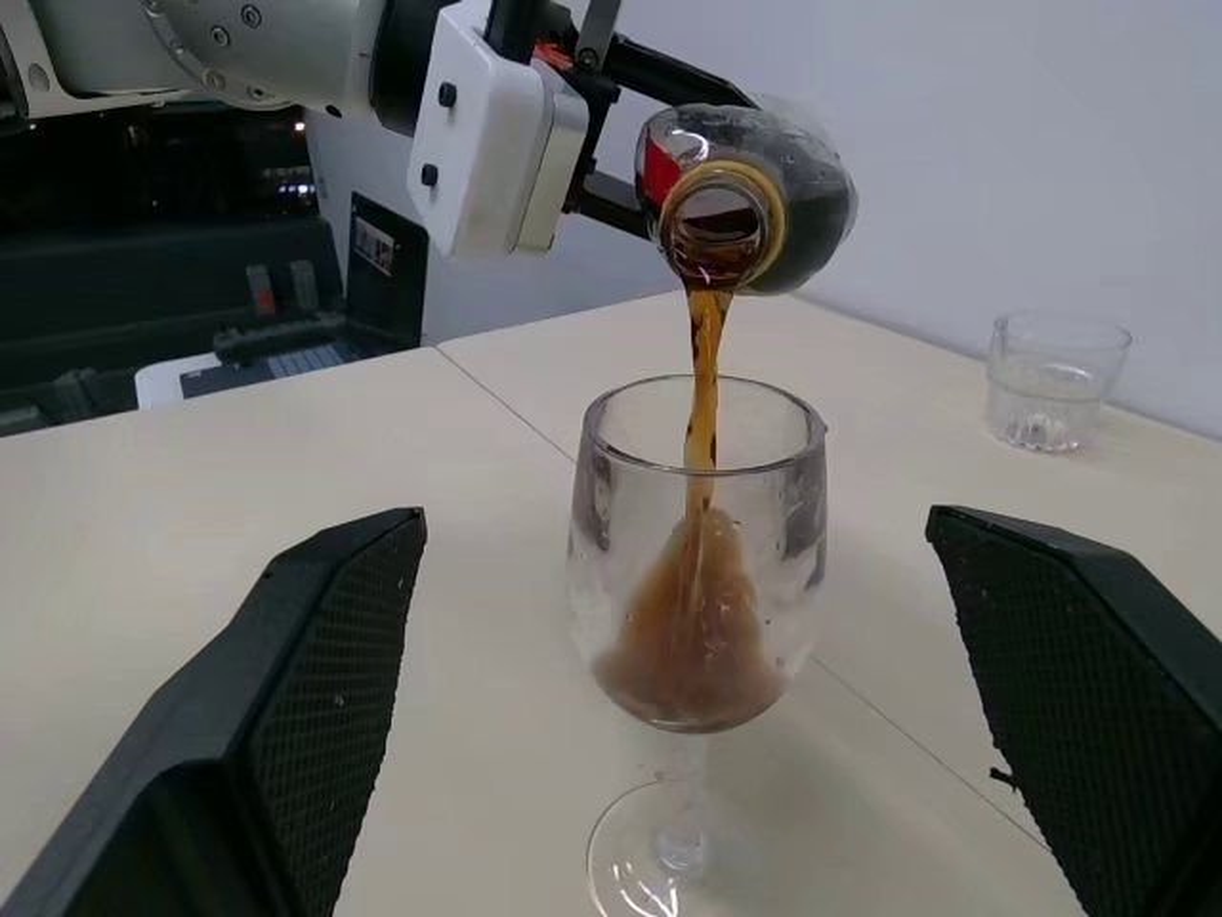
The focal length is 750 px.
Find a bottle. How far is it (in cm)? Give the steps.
Pixel: (745, 190)
Endpoints: (746, 107), (746, 293)
Span in pixels = 293 - 107 = 186 px
Actual span ~ 4.4 cm
Depth = focal length * actual span / span in pixels = 750 * 4.4 / 186 = 17.7 cm
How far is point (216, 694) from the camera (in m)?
0.059
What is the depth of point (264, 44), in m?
0.213
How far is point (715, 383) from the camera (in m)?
0.192
